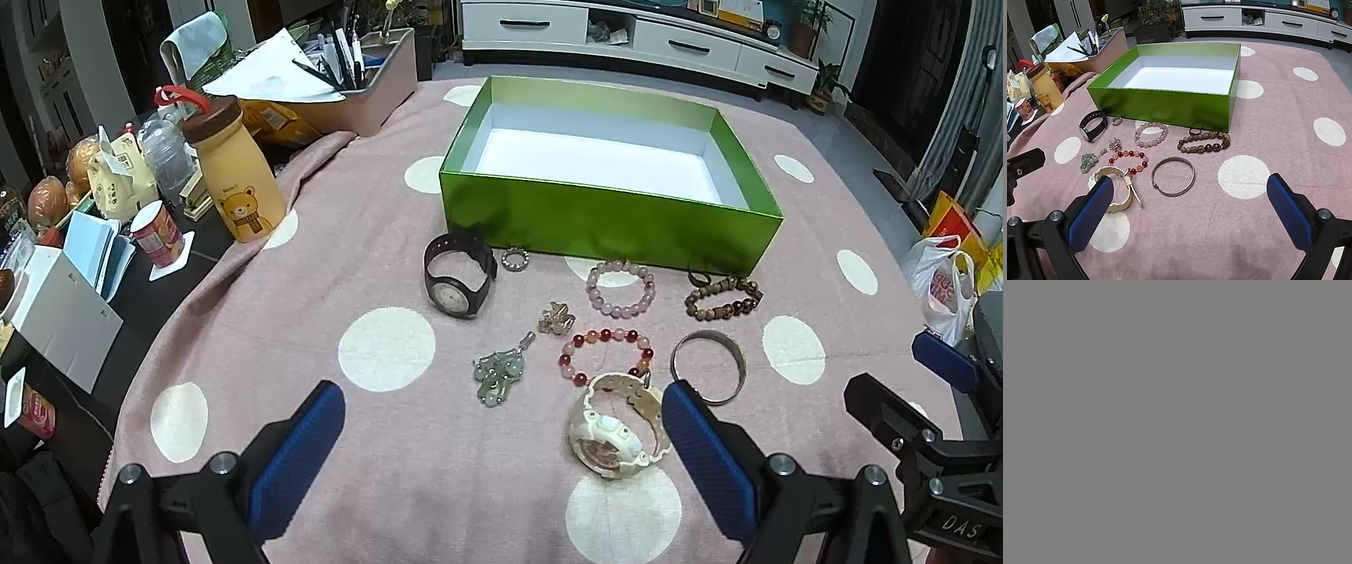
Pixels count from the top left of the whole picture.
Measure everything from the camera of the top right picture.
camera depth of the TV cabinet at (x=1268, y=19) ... 1343 mm
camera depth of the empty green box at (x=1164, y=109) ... 293 mm
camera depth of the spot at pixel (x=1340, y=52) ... 1284 mm
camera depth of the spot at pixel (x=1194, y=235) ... 194 mm
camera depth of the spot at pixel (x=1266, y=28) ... 1428 mm
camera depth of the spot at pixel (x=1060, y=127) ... 376 mm
